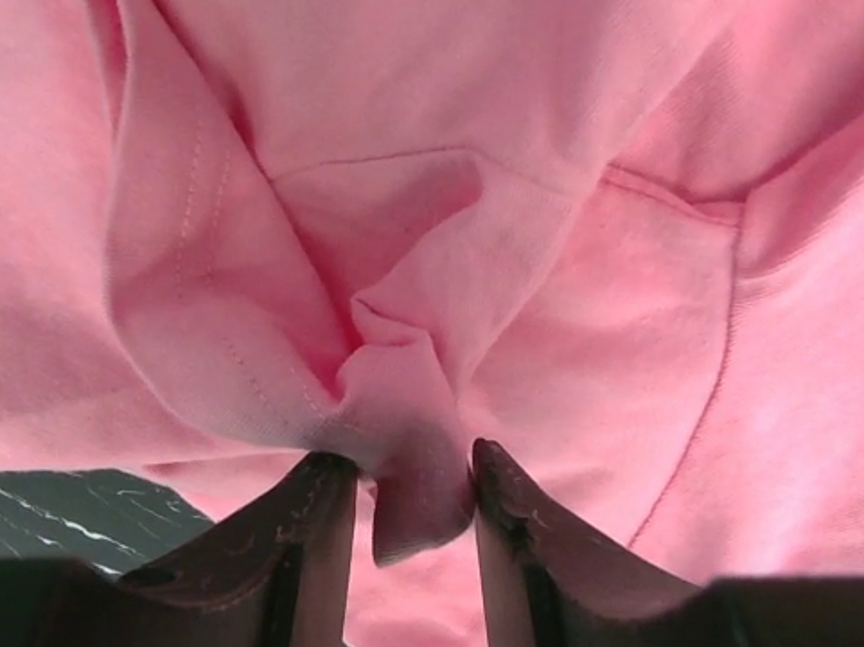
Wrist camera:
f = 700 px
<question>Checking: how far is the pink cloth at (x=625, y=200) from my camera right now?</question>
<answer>Approx. 5.0 inches.</answer>
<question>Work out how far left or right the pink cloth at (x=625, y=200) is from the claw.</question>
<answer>Right: 1.5 inches.</answer>
